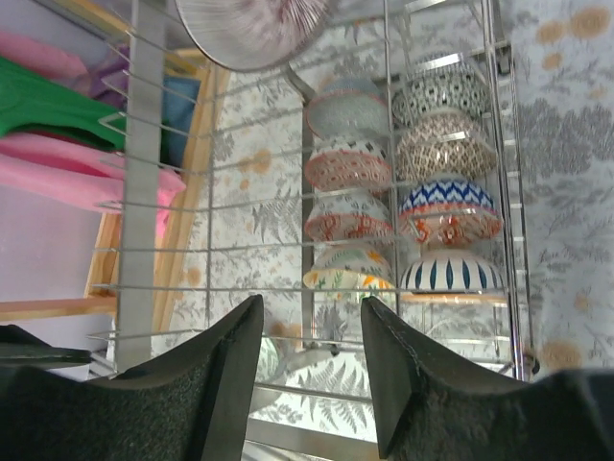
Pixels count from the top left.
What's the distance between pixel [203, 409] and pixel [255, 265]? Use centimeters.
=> Around 60.8 centimeters.
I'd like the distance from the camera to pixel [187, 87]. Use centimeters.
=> Around 72.7 centimeters.
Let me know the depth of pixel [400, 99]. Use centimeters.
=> Around 47.2 centimeters.
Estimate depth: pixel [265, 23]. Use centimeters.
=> Around 25.3 centimeters.
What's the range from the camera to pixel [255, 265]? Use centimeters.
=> Around 67.6 centimeters.
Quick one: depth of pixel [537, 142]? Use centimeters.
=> Around 47.2 centimeters.
